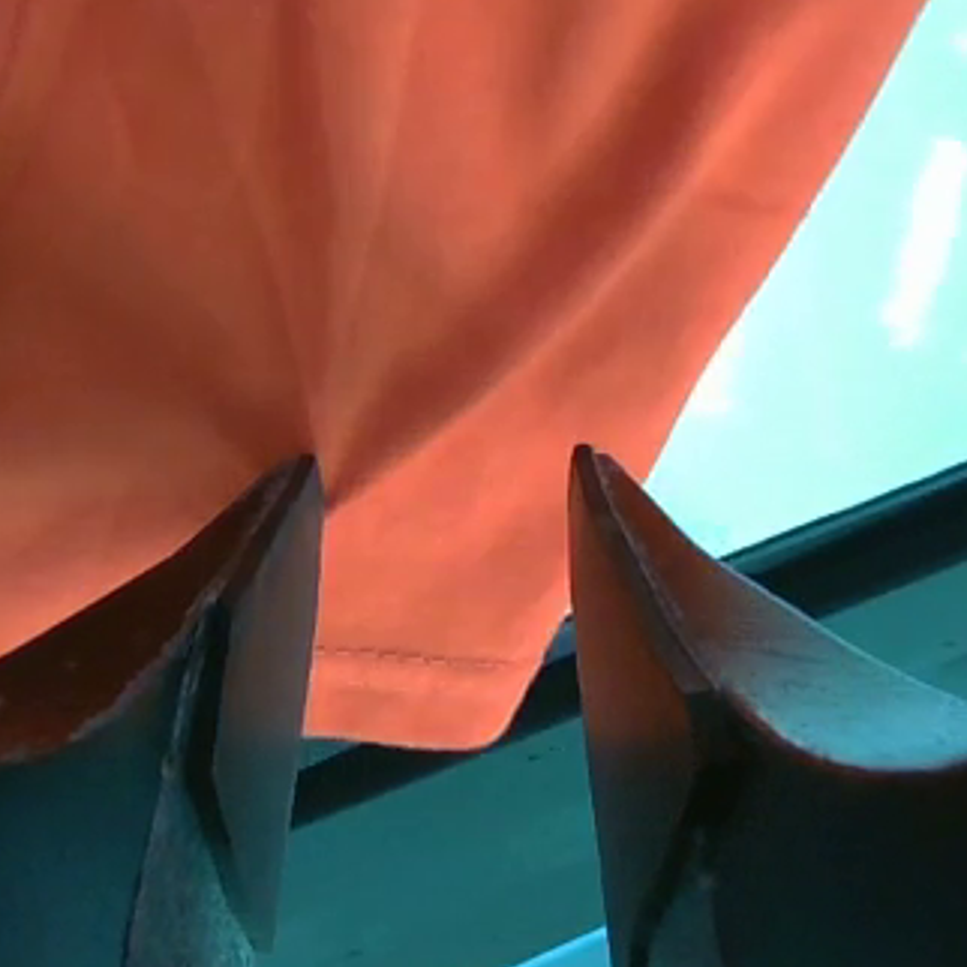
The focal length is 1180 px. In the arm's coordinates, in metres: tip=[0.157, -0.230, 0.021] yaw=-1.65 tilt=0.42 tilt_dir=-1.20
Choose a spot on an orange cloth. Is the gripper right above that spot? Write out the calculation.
Orange cloth: at (82, 64)
Going straight down, the gripper lands at: (416, 448)
Offset right in the image ≈ -0.030 m
Offset up in the image ≈ 0.056 m
Image right, in the arm's axes = (cos(yaw), sin(yaw)) = (cos(-1.65), sin(-1.65)) = (-0.079, -0.997)
Image up, in the arm's axes = (-sin(yaw), cos(yaw)) = (0.997, -0.079)
Move = offset right · image right + offset up · image up = -0.030 · (-0.079, -0.997) + 0.056 · (0.997, -0.079) = (0.058, 0.025) m
New position = tip + move = (0.157, -0.230) + (0.058, 0.025) = (0.215, -0.205) m
Length of the move = √(0.058² + 0.025²) = 0.063 m
Lined up (within 0.02 m)? 0.063 ≥ 0.02, so no
